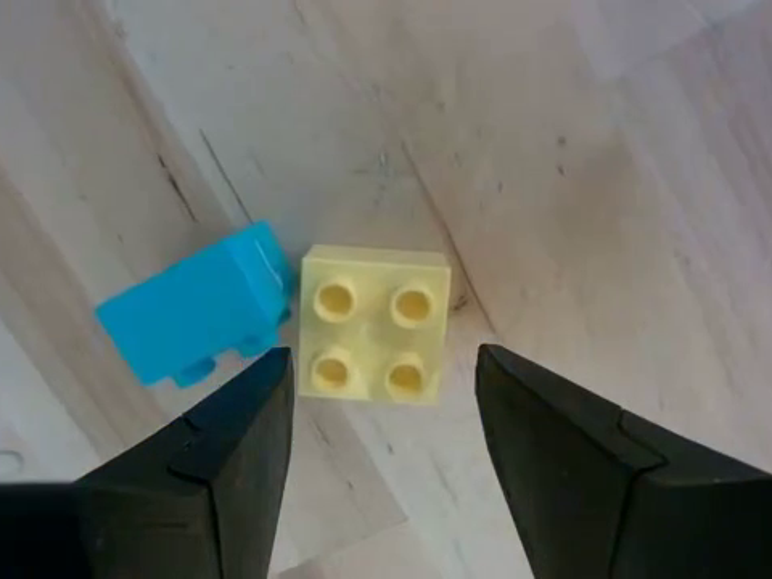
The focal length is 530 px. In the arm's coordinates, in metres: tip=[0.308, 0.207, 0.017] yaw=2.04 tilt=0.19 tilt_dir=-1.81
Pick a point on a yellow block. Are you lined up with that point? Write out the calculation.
Yellow block: at (375, 290)
Going straight down, the gripper lands at: (398, 370)
Offset right in the picture ≈ -0.006 m
Offset up in the picture ≈ 0.017 m
Picture right, in the arm's axes = (cos(yaw), sin(yaw)) = (cos(2.04), sin(2.04)) = (-0.452, 0.892)
Picture up, in the arm's axes = (-sin(yaw), cos(yaw)) = (-0.892, -0.452)
Move = offset right · picture right + offset up · picture up = -0.006 · (-0.452, 0.892) + 0.017 · (-0.892, -0.452) = (-0.012, -0.013) m
New position = tip + move = (0.308, 0.207) + (-0.012, -0.013) = (0.296, 0.194) m
Length of the move = √((-0.012)² + (-0.013)²) = 0.018 m
Lined up (within 0.02 m)? 0.018 < 0.02, so yes
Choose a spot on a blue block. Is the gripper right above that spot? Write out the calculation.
Blue block: at (208, 307)
Going straight down, the gripper lands at: (398, 370)
Offset right in the picture ≈ -0.037 m
Offset up in the picture ≈ 0.015 m
Picture right, in the arm's axes = (cos(yaw), sin(yaw)) = (cos(2.04), sin(2.04)) = (-0.452, 0.892)
Picture up, in the arm's axes = (-sin(yaw), cos(yaw)) = (-0.892, -0.452)
Move = offset right · picture right + offset up · picture up = -0.037 · (-0.452, 0.892) + 0.015 · (-0.892, -0.452) = (0.003, -0.040) m
New position = tip + move = (0.308, 0.207) + (0.003, -0.040) = (0.311, 0.167) m
Length of the move = √(0.003² + (-0.040)²) = 0.040 m
Lined up (within 0.02 m)? 0.040 ≥ 0.02, so no
